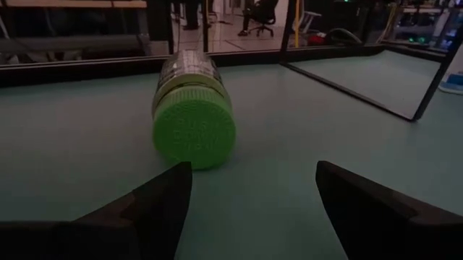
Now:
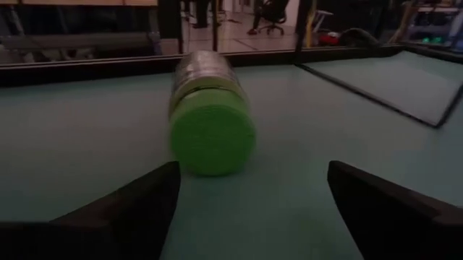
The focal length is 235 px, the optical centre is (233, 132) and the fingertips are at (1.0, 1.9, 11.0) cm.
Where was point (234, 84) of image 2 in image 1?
[216, 82]
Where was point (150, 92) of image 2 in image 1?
[137, 94]
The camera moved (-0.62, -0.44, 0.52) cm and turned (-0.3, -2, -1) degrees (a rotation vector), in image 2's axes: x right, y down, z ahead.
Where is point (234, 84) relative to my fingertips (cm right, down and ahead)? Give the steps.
Match in image 1: (216, 82)
Lens distortion: small
With the camera's turn undone = (216, 82) rotated by (0.3, 2, 1) degrees = (225, 81)
Disparity in x = 225 - 234 = -9 px, too small to triangulate
Depth by eye ≈ 16.9 cm
Right of the camera = (x - centre x) · depth / focal length = (234 - 233) · 16.9 / 235 = 0.1 cm
Down from the camera = (y - centre y) · depth / focal length = (84 - 132) · 16.9 / 235 = -3.5 cm
From the fingertips = (right, down, depth) - fingertips = (0.1, -3.5, 16.9) - (1.0, 1.9, 11.0) = (-0.9, -5.4, 5.9) cm
Between the fingers? no
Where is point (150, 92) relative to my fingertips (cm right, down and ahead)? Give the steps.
Match in image 1: (137, 94)
Lens distortion: small
With the camera's turn undone = (137, 94) rotated by (0.3, 2, 1) degrees = (147, 92)
Disparity in x = 147 - 150 = -3 px, too small to triangulate
Depth by eye ≈ 28.1 cm
Right of the camera = (x - centre x) · depth / focal length = (150 - 233) · 28.1 / 235 = -9.9 cm
Down from the camera = (y - centre y) · depth / focal length = (92 - 132) · 28.1 / 235 = -4.8 cm
From the fingertips = (right, down, depth) - fingertips = (-9.9, -4.8, 28.1) - (1.0, 1.9, 11.0) = (-10.9, -6.7, 17.1) cm
Between the fingers? no
